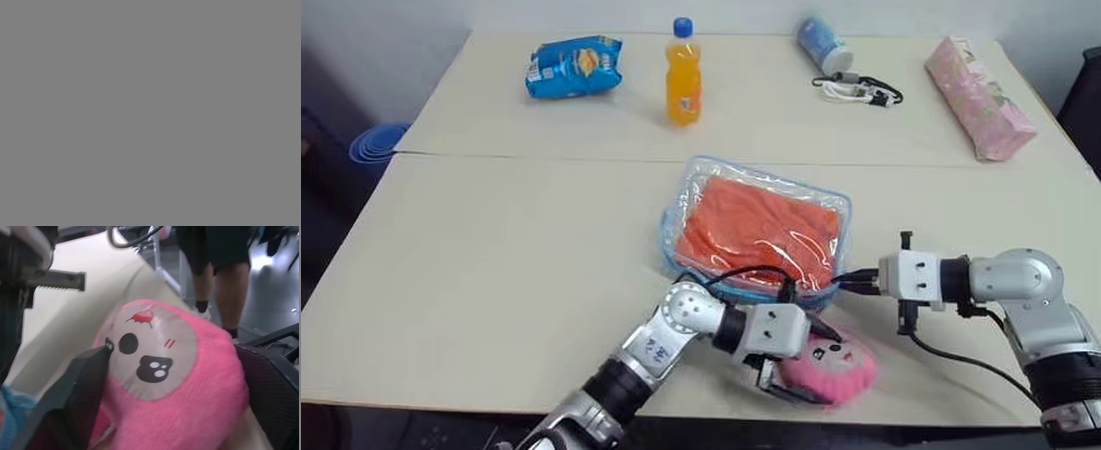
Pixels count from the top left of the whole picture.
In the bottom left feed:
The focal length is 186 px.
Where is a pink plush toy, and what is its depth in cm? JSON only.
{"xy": [178, 379], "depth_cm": 7.1}
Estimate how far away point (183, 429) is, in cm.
6.6
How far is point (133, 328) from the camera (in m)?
0.09
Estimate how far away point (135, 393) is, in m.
0.08
